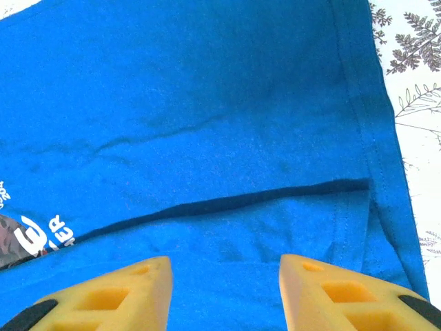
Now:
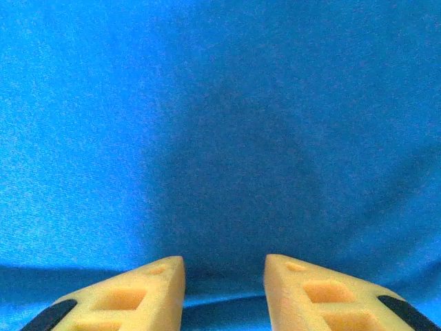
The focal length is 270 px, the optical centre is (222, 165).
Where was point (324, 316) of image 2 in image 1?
on the gripper
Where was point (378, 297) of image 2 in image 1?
on the gripper
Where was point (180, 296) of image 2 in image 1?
on the gripper
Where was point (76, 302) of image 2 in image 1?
on the gripper
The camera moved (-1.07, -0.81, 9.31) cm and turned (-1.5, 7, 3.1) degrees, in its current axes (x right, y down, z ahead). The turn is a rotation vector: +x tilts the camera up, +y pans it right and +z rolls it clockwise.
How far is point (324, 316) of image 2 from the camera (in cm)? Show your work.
Same point in image 1: it moves with the camera, so can't triangulate
Depth by eye: about 5.7 cm
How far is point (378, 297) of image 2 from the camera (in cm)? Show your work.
Same point in image 1: it moves with the camera, so can't triangulate
Depth by eye: about 6.2 cm
